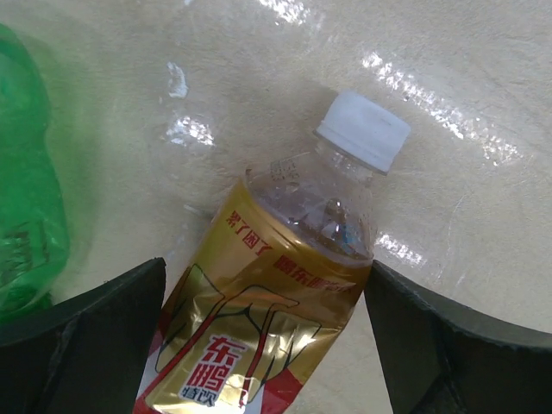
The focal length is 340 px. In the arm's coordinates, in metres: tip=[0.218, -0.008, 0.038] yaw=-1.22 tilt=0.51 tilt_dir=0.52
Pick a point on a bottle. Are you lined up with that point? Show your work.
Bottle: at (265, 297)
Where the gripper would land: (262, 265)
Gap right in the image: about 0.004 m
Gap up in the image: about 0.003 m
Image right, in the arm's axes = (cos(yaw), sin(yaw)) = (cos(-1.22), sin(-1.22)) = (0.344, -0.939)
Image up, in the arm's axes = (-sin(yaw), cos(yaw)) = (0.939, 0.344)
Move = gap right * image right + gap up * image up = 0.004 * (0.344, -0.939) + 0.003 * (0.939, 0.344) = (0.004, -0.003) m
Target = tip + move = (0.218, -0.008) + (0.004, -0.003) = (0.222, -0.011) m
Length of the move = sqrt(0.004^2 + (-0.003)^2) = 0.005 m
Lined up (within 0.02 m)? 0.005 < 0.02, so yes
